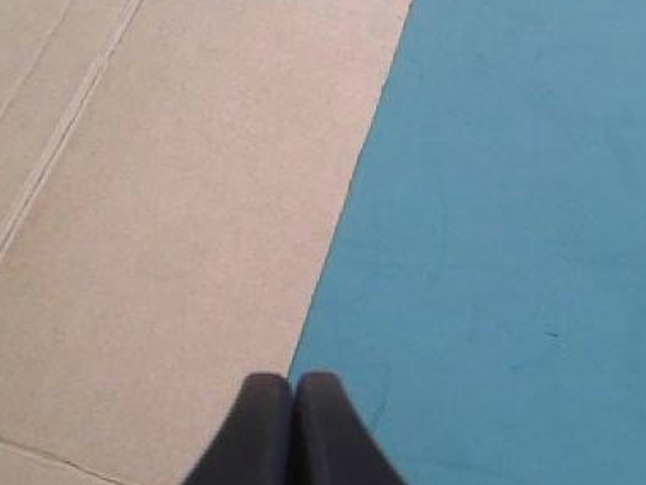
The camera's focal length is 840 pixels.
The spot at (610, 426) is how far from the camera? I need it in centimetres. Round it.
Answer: Maybe 27 centimetres.
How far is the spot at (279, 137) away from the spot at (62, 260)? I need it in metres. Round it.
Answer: Estimated: 0.09 metres.
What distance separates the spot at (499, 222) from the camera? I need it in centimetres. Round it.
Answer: It's about 30 centimetres away.
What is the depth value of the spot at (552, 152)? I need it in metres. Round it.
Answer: Maybe 0.32 metres.
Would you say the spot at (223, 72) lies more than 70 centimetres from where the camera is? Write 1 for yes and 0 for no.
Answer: 0
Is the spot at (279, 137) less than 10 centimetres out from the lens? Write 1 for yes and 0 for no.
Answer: 0
